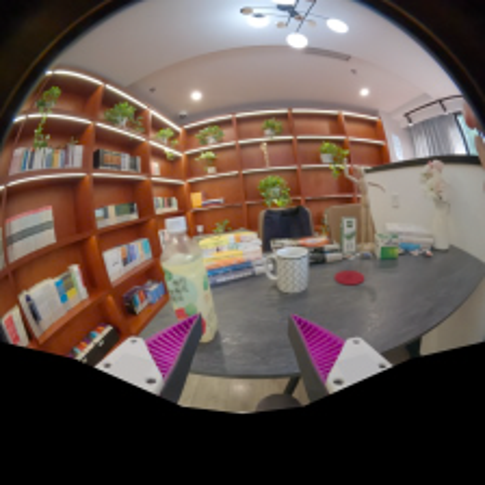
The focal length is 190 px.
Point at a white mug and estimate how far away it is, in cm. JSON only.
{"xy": [291, 263], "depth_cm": 40.8}
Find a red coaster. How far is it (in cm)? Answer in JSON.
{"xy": [345, 276], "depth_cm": 45.8}
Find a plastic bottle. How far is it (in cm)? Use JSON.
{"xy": [182, 260], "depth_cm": 25.7}
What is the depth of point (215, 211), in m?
2.787
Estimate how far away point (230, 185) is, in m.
2.656
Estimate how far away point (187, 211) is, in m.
2.713
